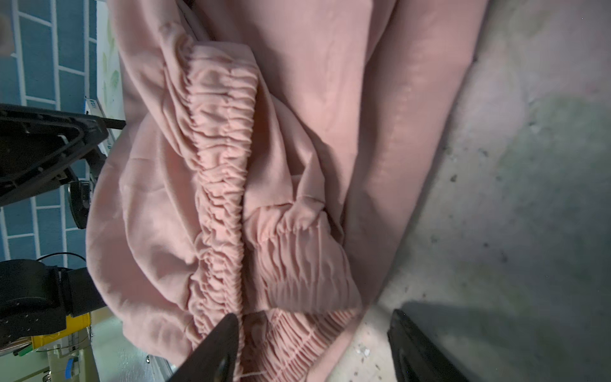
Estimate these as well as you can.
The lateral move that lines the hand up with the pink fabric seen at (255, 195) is 2.3 centimeters to the left.
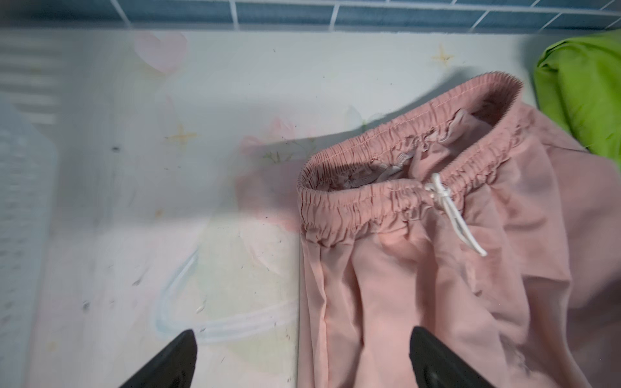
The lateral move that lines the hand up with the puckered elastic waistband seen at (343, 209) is 3.8 centimeters to the right.
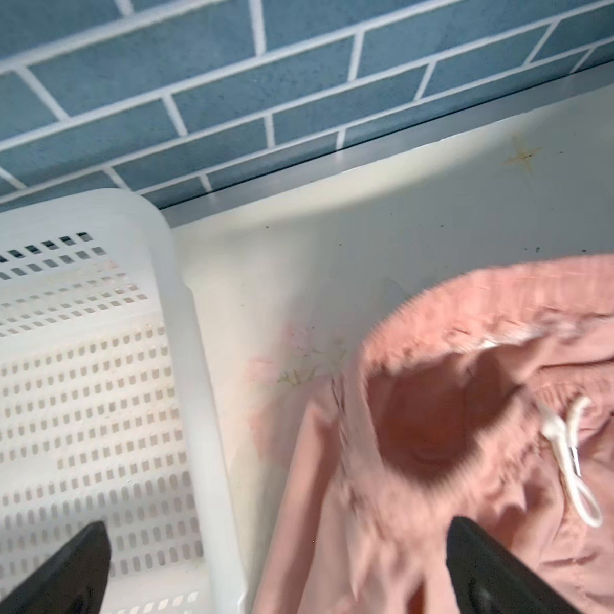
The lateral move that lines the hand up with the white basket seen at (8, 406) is 21.6 centimeters to the left.
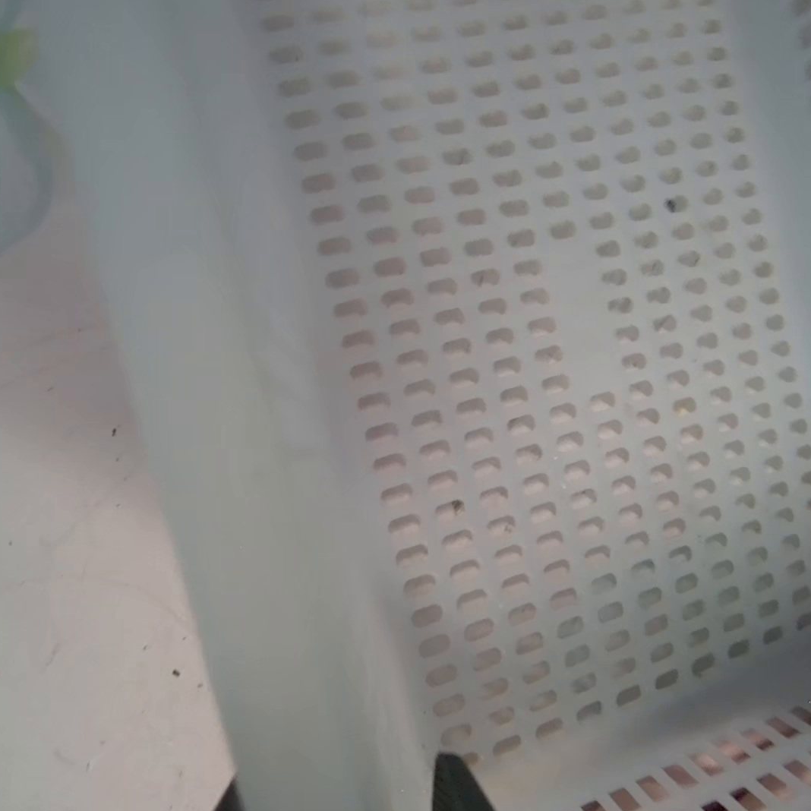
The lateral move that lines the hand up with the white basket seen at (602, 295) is 8.1 centimeters to the right.
